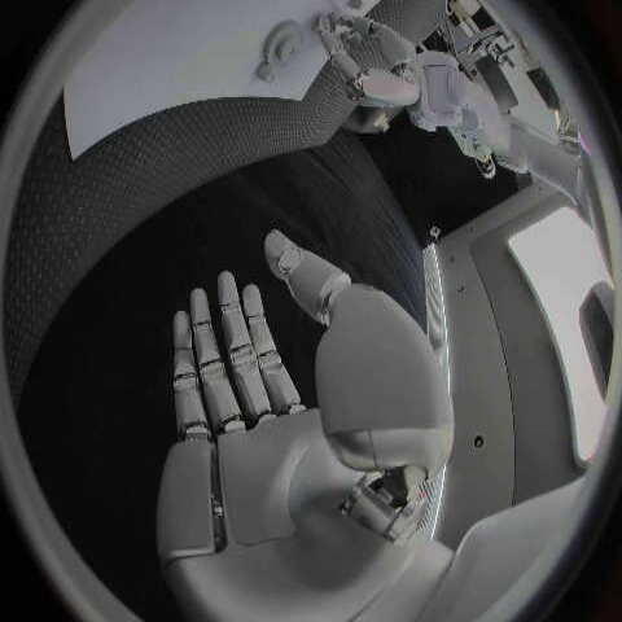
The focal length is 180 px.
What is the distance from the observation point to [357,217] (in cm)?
133.0

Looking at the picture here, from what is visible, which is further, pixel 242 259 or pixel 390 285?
pixel 390 285

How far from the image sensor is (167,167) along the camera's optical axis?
0.155 m

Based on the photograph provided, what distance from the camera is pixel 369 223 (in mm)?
1458

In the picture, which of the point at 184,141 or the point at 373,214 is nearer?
the point at 184,141

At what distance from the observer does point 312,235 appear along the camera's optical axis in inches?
37.55

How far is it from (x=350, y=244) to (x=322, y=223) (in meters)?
0.263

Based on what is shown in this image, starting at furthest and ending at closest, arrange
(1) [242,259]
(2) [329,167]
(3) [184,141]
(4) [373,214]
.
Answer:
1. (4) [373,214]
2. (2) [329,167]
3. (1) [242,259]
4. (3) [184,141]

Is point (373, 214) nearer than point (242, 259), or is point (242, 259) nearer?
point (242, 259)

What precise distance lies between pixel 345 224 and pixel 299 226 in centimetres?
44.4

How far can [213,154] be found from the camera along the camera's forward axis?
0.214 meters

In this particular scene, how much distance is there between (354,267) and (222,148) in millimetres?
1025

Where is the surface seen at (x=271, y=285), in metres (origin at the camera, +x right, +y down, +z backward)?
(-0.145, -0.081, -0.712)

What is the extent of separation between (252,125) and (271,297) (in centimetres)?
51.5

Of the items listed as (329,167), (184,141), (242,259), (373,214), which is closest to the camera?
(184,141)

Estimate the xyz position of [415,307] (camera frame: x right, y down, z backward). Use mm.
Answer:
(1214, -21, -1715)

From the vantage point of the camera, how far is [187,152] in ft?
0.544

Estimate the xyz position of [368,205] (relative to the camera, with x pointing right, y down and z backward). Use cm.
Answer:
(62.0, -83.4, -154.5)

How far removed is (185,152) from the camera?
164mm

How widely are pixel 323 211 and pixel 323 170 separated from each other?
0.389m

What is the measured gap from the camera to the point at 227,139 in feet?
0.702

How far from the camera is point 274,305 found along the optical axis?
0.690 meters

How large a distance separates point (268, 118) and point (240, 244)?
456mm
